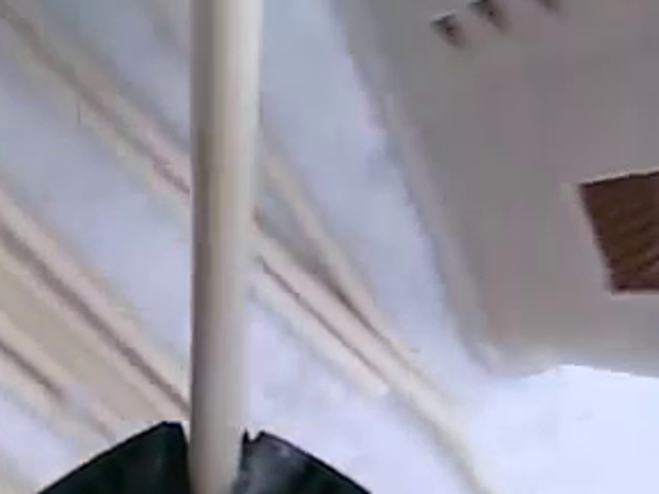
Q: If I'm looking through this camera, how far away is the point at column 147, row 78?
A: 240 mm.
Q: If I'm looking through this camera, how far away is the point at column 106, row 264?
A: 233 mm.
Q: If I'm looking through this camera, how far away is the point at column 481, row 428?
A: 266 mm.
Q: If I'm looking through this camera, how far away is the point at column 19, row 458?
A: 219 mm.
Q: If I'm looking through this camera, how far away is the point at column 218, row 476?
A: 129 mm.
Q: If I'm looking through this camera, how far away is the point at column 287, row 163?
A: 241 mm.
